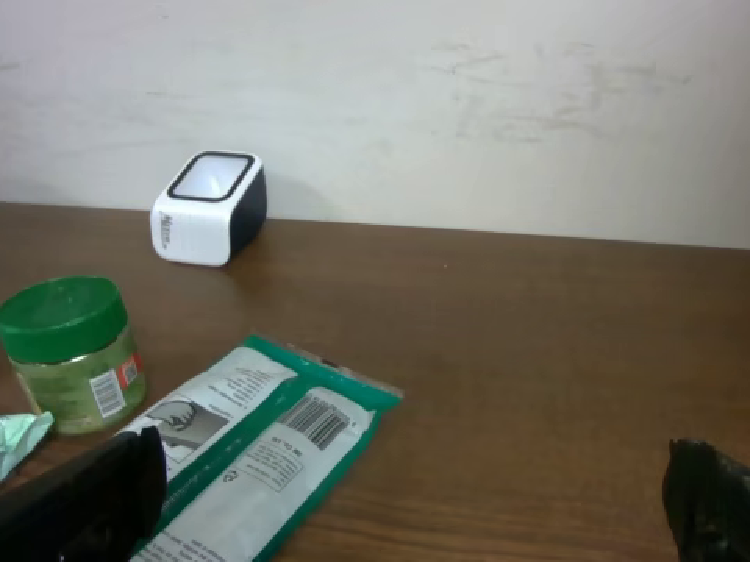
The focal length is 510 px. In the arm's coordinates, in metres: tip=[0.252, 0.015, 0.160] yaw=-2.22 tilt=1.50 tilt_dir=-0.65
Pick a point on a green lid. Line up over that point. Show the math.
Green lid: at (60, 320)
Going straight down, the gripper lands: below the image
Gap right in the image ≈ -0.199 m
Gap up in the image ≈ 0.176 m
Image right, in the arm's axes = (cos(yaw), sin(yaw)) = (cos(-2.22), sin(-2.22)) = (-0.605, -0.797)
Image up, in the arm's axes = (-sin(yaw), cos(yaw)) = (0.797, -0.605)
Move = gap right × image right + gap up × image up = -0.199 × (-0.605, -0.797) + 0.176 × (0.797, -0.605) = (0.261, 0.052) m
New position = tip + move = (0.252, 0.015) + (0.261, 0.052) = (0.513, 0.067) m
Distance to move = √(0.261² + 0.052²) = 0.266 m
Already lined up (within 0.02 m)? 0.266 ≥ 0.02, so no
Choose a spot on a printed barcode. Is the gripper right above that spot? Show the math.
Printed barcode: at (314, 419)
Going straight down, the gripper lands: below the image
Gap right in the image ≈ -0.055 m
Gap up in the image ≈ 0.174 m
Image right, in the arm's axes = (cos(yaw), sin(yaw)) = (cos(-2.22), sin(-2.22)) = (-0.605, -0.797)
Image up, in the arm's axes = (-sin(yaw), cos(yaw)) = (0.797, -0.605)
Move = gap right × image right + gap up × image up = -0.055 × (-0.605, -0.797) + 0.174 × (0.797, -0.605) = (0.172, -0.061) m
New position = tip + move = (0.252, 0.015) + (0.172, -0.061) = (0.424, -0.046) m
Distance to move = √(0.172² + (-0.061)²) = 0.182 m
Lined up (within 0.02 m)? 0.182 ≥ 0.02, so no
